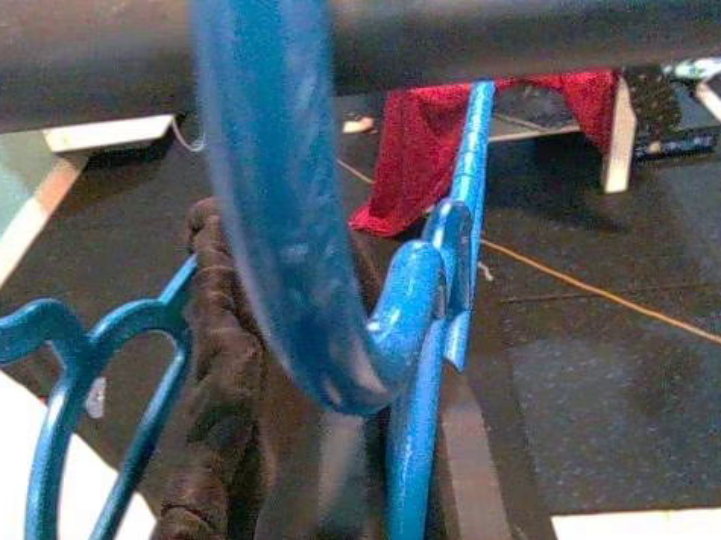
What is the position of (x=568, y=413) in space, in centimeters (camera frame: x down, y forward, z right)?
(24.1, 102.7, 34.7)

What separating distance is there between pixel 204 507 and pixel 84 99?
68 millimetres

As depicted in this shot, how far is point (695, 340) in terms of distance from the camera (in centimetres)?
109.3

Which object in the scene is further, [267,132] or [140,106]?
[140,106]

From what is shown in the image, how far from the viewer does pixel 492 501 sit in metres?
0.07

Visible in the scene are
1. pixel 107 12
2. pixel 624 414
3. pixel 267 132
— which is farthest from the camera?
pixel 624 414

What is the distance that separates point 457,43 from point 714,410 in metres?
1.10

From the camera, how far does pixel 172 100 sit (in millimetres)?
91

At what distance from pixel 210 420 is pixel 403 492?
0.06m

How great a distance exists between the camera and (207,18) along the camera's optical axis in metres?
0.06

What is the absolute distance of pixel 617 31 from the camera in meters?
0.08

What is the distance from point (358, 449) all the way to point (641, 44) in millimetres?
64

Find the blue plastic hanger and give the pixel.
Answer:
[314, 231]

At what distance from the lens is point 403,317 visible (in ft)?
0.20

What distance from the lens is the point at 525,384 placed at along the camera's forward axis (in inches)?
42.42

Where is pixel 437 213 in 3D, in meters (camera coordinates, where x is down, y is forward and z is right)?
(-0.008, 0.090, 0.011)

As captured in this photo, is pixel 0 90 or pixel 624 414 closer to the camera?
pixel 0 90

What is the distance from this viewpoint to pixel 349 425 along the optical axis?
0.233 ft
